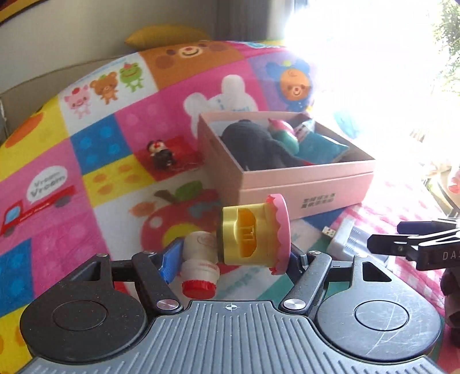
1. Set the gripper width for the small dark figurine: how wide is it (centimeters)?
Edge to edge, the small dark figurine spans 3.0 cm.
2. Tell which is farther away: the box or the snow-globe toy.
Of the pair the box and the snow-globe toy, the one farther out is the box.
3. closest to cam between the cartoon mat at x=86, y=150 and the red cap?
The nearer to the camera, of the cartoon mat and the red cap, is the red cap.
